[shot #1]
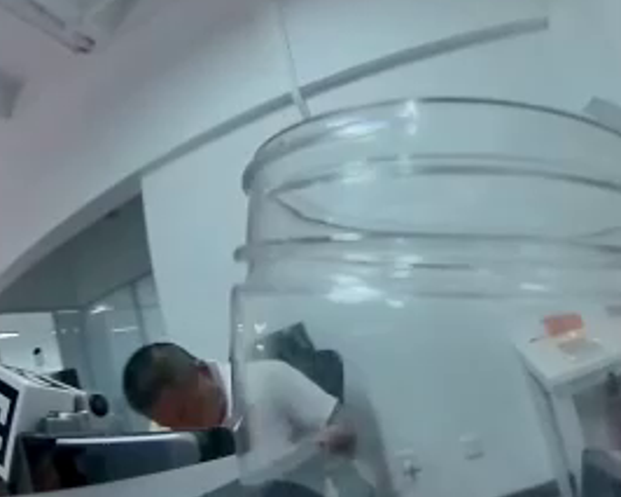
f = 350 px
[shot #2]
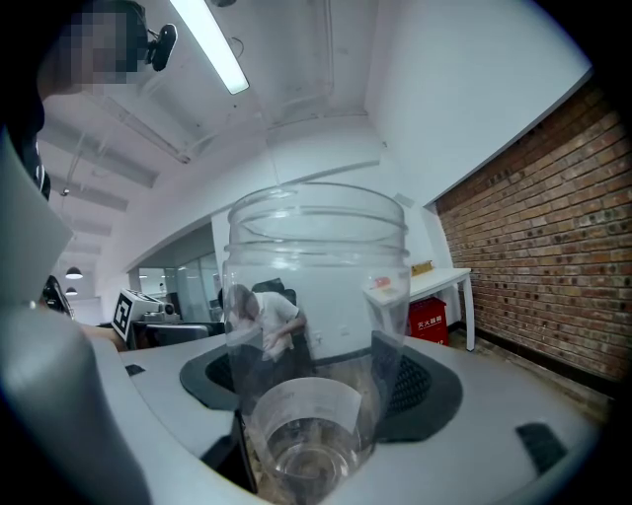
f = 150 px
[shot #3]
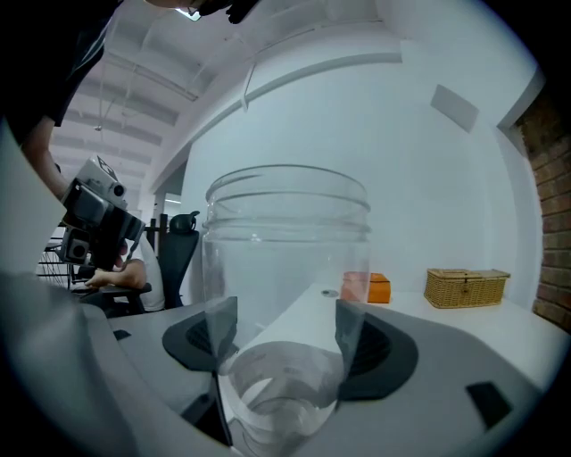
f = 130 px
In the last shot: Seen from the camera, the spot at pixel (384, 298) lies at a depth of 0.33 m.
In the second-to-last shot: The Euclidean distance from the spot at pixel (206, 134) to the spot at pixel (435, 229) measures 3.13 m.
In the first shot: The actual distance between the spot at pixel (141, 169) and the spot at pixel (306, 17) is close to 1.16 m.
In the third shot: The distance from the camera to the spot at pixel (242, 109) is 0.91 m.
